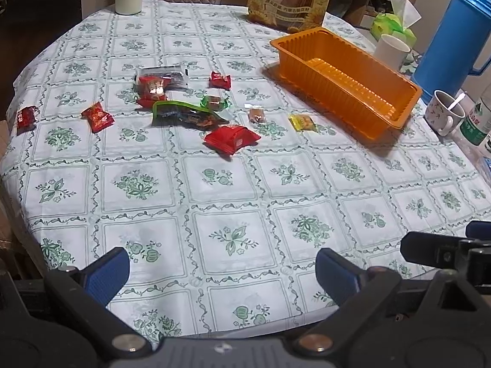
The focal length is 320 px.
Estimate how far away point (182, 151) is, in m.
0.423
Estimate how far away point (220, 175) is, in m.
0.406
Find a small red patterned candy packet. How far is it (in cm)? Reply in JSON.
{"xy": [99, 118], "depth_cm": 42.3}
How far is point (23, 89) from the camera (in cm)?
46.8
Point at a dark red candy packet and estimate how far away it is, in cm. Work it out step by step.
Location: (227, 139)
Opposite edges: (225, 125), (238, 149)
Apparent size = sqrt((238 - 225)^2 + (149 - 125)^2) = 27 px
True size ≈ 3.6 cm
Distance from the camera = focal length * true size / apparent size = 320 * 3.6 / 27 = 42.7 cm
